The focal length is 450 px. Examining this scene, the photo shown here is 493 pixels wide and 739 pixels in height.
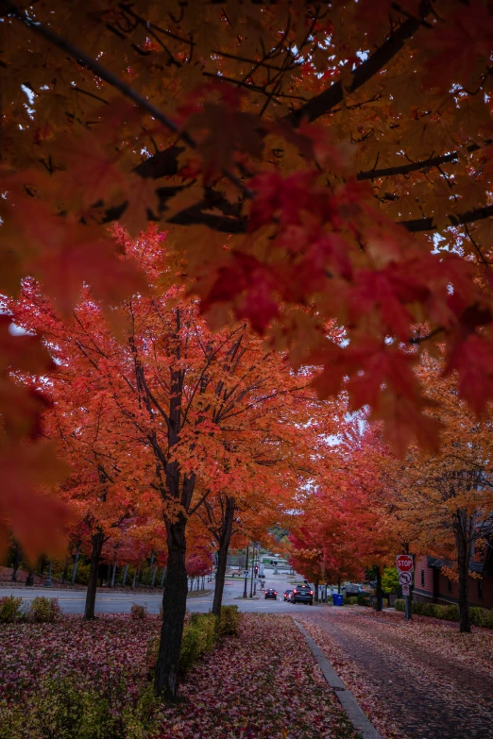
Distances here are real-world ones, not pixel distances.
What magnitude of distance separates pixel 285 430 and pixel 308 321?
528 cm

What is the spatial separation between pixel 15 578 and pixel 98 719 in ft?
124

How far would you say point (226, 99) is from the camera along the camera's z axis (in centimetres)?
160

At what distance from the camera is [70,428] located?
343 inches

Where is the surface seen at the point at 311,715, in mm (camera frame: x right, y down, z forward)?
(979, 5244, 6863)

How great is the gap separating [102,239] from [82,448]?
294 inches

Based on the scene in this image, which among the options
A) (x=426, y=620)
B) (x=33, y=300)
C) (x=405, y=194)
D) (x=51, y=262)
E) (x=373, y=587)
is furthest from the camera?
(x=373, y=587)

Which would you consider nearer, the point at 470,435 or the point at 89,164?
the point at 89,164

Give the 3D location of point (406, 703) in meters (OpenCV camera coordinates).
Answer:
(2.88, 6.01, 8.15)

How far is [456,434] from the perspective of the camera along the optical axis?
11.0 m

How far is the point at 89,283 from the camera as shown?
52.4 inches

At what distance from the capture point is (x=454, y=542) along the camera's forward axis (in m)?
20.7

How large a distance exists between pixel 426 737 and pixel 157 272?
7.81 meters

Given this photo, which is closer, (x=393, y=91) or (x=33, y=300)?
(x=393, y=91)

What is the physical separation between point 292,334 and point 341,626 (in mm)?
21701

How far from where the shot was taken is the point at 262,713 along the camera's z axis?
6762 mm

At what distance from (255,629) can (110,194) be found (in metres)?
17.5

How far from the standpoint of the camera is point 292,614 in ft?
87.4

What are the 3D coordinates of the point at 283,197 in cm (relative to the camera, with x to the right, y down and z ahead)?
(12, -57, 150)

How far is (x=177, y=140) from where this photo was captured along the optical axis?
2.30m

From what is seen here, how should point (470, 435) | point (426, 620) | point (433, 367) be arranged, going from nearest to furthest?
point (470, 435)
point (433, 367)
point (426, 620)

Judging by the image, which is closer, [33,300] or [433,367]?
[33,300]

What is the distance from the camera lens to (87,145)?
1.57m
